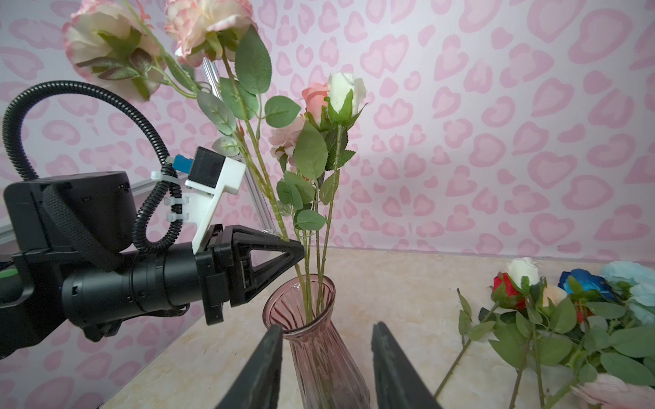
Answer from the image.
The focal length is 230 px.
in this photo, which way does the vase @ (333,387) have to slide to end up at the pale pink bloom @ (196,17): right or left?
left
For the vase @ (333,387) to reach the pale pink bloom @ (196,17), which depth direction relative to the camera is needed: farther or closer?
closer
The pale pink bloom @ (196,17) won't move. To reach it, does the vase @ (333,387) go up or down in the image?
up
